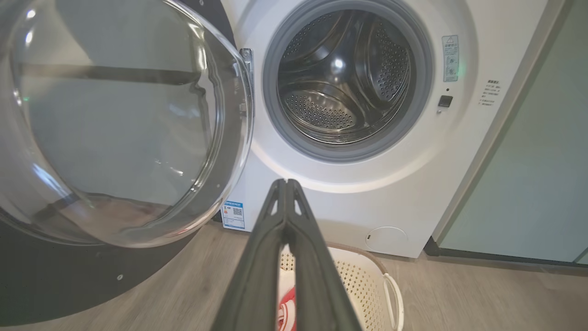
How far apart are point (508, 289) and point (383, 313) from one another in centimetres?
47.3

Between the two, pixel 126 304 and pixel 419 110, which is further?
pixel 126 304

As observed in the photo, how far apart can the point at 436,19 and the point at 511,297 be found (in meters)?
0.754

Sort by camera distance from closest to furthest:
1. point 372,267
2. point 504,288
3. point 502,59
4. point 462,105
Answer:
1. point 502,59
2. point 462,105
3. point 372,267
4. point 504,288

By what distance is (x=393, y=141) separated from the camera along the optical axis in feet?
1.649

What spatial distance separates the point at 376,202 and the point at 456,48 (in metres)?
0.361

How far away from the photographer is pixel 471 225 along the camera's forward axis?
1.876 ft

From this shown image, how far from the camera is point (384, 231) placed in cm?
62.0

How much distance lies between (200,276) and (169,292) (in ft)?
0.259

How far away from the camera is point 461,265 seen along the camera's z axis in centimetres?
67.9

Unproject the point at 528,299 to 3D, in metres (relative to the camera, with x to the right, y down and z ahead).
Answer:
(0.653, 0.393, 0.588)

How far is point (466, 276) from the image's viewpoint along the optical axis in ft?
2.125

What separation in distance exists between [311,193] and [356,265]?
20.1 cm

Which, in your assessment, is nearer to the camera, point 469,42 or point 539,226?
point 469,42

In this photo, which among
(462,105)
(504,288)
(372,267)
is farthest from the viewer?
(504,288)

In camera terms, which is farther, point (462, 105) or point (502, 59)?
point (462, 105)

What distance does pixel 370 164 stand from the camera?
1.777 feet

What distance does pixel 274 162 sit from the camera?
57.2cm

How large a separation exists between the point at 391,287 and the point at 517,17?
526mm

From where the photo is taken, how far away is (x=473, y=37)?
0.370 meters

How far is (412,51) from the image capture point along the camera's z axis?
0.404m

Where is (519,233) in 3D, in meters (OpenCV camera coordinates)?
(0.591, 0.197, 0.568)

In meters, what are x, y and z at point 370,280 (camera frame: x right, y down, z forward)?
(0.177, 0.278, 0.515)
